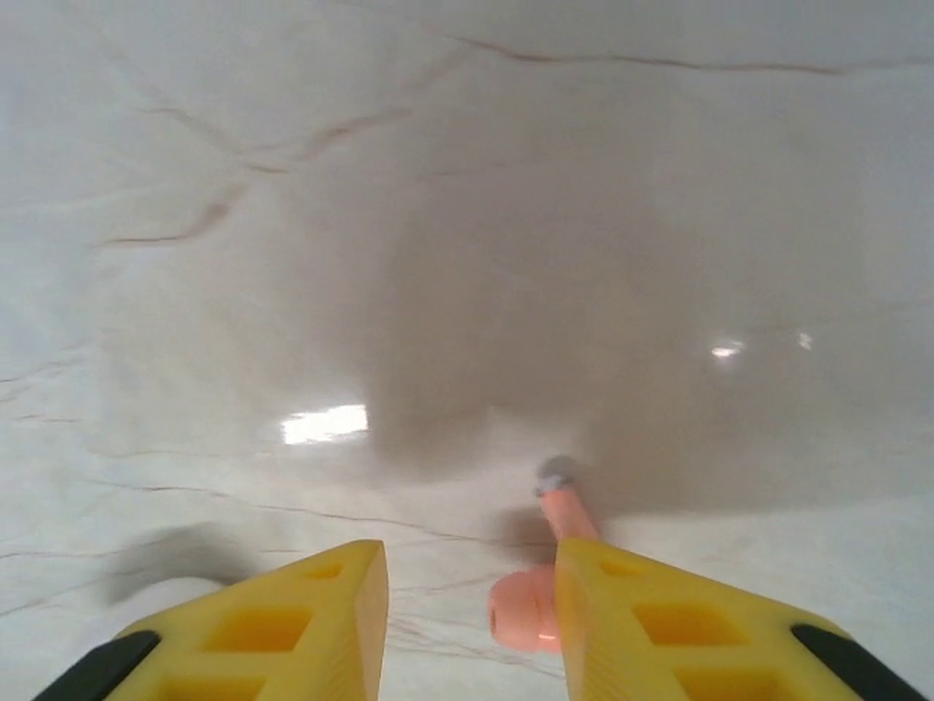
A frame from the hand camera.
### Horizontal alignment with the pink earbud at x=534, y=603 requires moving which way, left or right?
right

